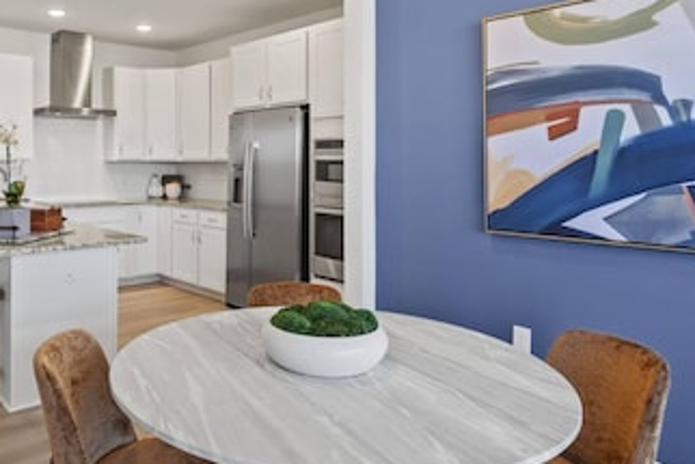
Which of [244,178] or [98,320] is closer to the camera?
[98,320]

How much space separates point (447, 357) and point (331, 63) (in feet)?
9.90

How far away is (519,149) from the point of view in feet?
9.64

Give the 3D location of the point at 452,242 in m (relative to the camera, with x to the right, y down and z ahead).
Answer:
(0.49, 0.05, 3.25)

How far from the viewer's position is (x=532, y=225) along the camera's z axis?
2.94m

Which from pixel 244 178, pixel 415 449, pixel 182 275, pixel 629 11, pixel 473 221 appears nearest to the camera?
pixel 415 449

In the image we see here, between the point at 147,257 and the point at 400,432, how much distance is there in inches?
209

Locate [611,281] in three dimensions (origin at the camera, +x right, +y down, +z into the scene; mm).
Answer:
(1043, 192, 2813)

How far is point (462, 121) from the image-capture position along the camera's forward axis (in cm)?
315

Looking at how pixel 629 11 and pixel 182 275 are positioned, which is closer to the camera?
pixel 629 11

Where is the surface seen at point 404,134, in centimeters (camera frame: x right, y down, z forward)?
(28, -53, 337)

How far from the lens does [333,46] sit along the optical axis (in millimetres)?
4352

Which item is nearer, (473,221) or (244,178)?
(473,221)

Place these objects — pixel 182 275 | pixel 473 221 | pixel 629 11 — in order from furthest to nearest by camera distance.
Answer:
pixel 182 275 > pixel 473 221 > pixel 629 11

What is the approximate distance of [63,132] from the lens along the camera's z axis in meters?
5.83

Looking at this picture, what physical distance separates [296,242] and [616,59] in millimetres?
2486

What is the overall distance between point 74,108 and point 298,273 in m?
2.84

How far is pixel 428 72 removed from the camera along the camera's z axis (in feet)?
10.7

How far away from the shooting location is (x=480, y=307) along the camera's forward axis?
125 inches

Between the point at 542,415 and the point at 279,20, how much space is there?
4693 mm

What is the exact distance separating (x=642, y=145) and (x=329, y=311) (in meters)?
1.62

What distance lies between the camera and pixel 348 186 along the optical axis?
356 cm

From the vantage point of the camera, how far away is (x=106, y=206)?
18.9ft
